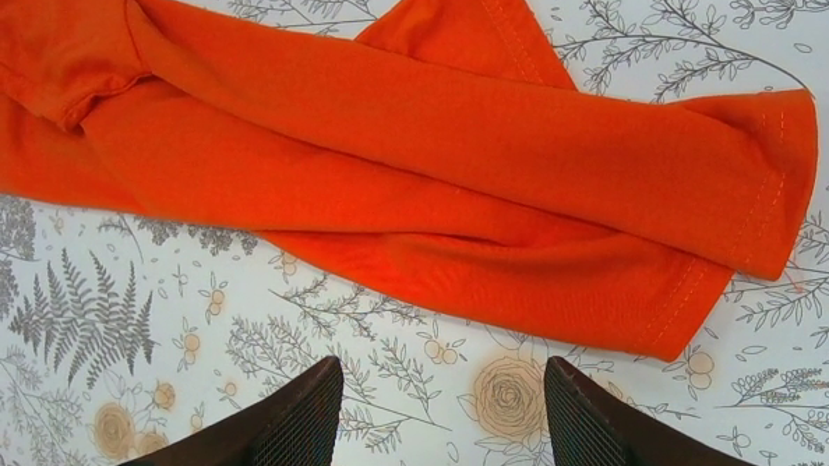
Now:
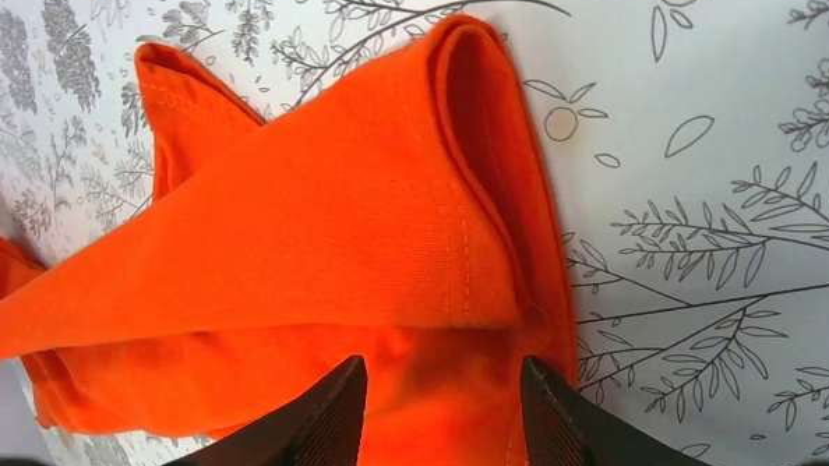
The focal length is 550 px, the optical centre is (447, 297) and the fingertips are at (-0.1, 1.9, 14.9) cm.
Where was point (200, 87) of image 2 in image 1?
out of view
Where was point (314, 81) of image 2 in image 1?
[609, 37]
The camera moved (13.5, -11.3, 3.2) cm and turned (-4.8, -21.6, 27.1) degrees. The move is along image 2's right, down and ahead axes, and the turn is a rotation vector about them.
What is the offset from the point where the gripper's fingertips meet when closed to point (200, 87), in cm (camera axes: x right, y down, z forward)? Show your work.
Match in image 1: out of view, so can't triangulate
Estimated depth ≈ 20.5 cm
Right of the camera = (x − centre x) × depth ÷ focal length = (200 − 447) × 20.5 ÷ 550 = -9.2 cm
Down from the camera = (y − centre y) × depth ÷ focal length = (87 − 297) × 20.5 ÷ 550 = -7.8 cm
Offset = (right, down, depth) − fingertips = (-9.2, -7.8, 20.5) − (-0.1, 1.9, 14.9) = (-9.1, -9.7, 5.6) cm
Between the fingers? no
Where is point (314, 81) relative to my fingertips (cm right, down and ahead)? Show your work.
Match in image 1: (609, 37)
Lens distortion: small
Corrected for the turn = (609, 37) rotated by (4.8, 21.6, -27.1) degrees = (688, -179)
Parallax in x = 688 − 314 = 374 px
Pixels from centre = 688 − 447 = 241 px
Depth = (focal length × move right − pixels from centre × move ahead) ÷ parallax = (550 × 13.5 − 241 × 3.2) ÷ 374 = (7425 − 771.2) ÷ 374 = 6653.8 ÷ 374 = 17.8 cm
Right of the camera = (x − centre x) × depth ÷ focal length = (314 − 447) × 17.8 ÷ 550 = -4.3 cm
Down from the camera = (y − centre y) × depth ÷ focal length = (81 − 297) × 17.8 ÷ 550 = -7.0 cm
Offset = (right, down, depth) − fingertips = (-4.3, -7.0, 17.8) − (-0.1, 1.9, 14.9) = (-4.2, -8.9, 2.9) cm
Between the fingers? no
